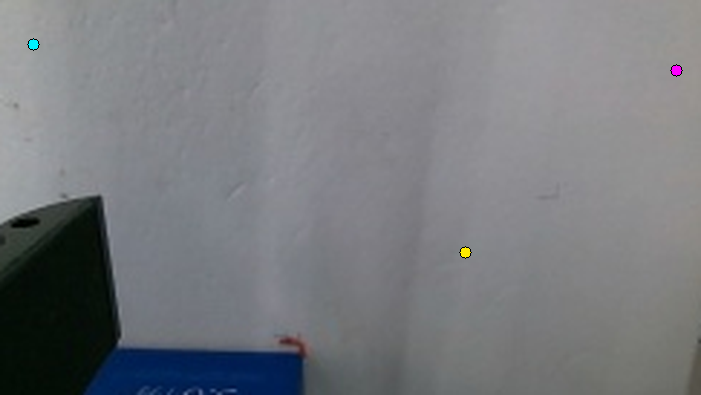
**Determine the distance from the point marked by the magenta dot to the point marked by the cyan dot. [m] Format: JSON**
{"value_m": 0.201}

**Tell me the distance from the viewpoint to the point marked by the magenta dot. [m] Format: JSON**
{"value_m": 0.196}

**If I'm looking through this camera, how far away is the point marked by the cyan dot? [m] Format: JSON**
{"value_m": 0.193}

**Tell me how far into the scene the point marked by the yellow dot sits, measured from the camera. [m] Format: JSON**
{"value_m": 0.214}

